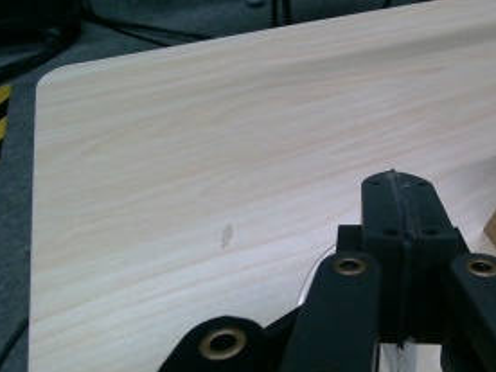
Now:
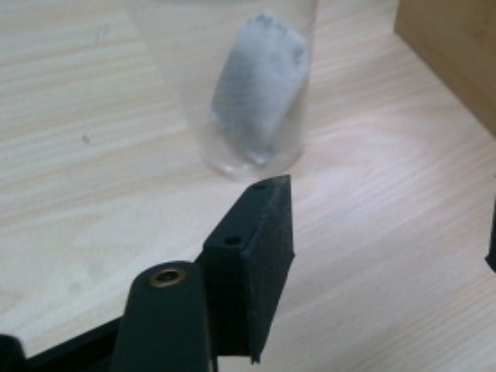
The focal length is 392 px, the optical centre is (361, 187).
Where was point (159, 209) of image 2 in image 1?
out of view
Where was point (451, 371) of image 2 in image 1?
out of view
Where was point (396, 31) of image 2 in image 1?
[485, 232]
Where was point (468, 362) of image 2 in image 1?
out of view
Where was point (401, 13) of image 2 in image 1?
[494, 224]
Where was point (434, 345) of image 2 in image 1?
out of view
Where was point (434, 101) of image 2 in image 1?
out of view
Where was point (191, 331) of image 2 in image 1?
on the gripper
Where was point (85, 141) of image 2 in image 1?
hidden
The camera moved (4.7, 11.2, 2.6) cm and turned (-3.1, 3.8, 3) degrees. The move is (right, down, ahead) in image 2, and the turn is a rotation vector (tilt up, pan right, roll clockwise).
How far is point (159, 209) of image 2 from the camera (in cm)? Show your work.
Same point in image 1: out of view, so can't triangulate
Depth by eye ≈ 16.4 cm
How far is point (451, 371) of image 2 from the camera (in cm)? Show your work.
Same point in image 1: out of view, so can't triangulate
Depth by eye ≈ 14.0 cm
